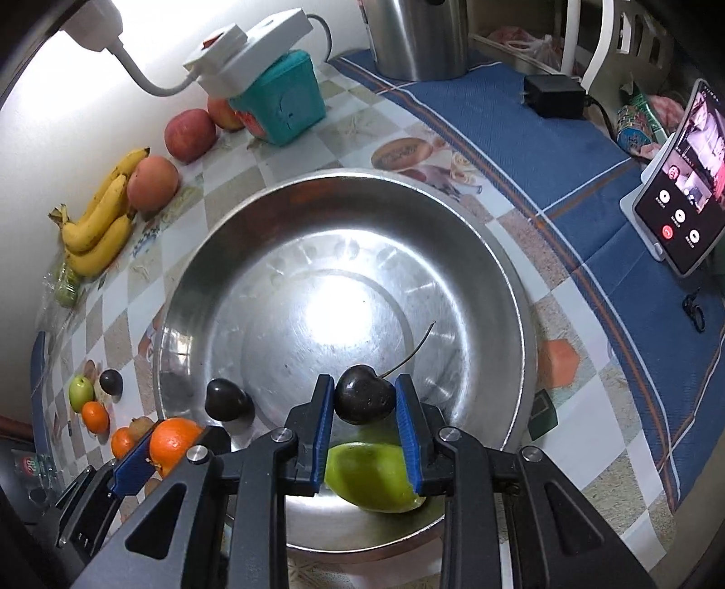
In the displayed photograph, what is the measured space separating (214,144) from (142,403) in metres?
0.329

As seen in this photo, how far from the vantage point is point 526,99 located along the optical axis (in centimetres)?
19.5

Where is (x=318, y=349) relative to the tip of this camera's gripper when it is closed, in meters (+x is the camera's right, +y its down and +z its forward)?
(-0.028, -0.013, 0.042)

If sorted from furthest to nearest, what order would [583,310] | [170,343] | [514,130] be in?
1. [514,130]
2. [170,343]
3. [583,310]

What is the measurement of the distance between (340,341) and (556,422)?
14.3 centimetres

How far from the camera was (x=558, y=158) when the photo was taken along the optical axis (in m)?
0.174

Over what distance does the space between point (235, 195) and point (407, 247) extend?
17.6cm

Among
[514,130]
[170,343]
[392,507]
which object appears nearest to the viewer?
[392,507]

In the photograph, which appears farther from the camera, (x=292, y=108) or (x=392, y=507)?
(x=292, y=108)

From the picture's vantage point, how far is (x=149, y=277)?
9.10 inches

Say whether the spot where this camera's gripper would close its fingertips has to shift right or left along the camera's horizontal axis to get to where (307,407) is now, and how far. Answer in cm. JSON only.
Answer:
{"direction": "left", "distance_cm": 2.1}

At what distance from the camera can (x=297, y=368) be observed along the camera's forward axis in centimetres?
17.0

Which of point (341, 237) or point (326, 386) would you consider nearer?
point (326, 386)

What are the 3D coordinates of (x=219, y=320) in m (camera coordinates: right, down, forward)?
(-0.107, 0.007, 0.191)

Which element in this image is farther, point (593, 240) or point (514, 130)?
point (514, 130)

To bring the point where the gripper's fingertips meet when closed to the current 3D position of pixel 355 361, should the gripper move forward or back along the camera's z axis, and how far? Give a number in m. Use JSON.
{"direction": "forward", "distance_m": 0.035}

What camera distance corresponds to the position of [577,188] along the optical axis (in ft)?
0.533

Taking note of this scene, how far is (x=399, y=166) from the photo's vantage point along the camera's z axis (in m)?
0.201

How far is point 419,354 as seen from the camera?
0.157m

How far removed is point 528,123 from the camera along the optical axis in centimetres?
19.3

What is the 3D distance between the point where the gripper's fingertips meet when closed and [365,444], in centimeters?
3.0

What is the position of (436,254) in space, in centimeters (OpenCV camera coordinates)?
(4.6, -3.5, 16.3)

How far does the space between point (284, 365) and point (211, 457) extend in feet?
0.355

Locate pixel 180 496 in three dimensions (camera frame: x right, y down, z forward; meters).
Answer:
(-0.050, 0.051, 0.051)

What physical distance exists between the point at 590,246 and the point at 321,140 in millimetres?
253

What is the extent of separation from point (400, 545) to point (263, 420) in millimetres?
114

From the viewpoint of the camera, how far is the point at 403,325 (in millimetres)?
164
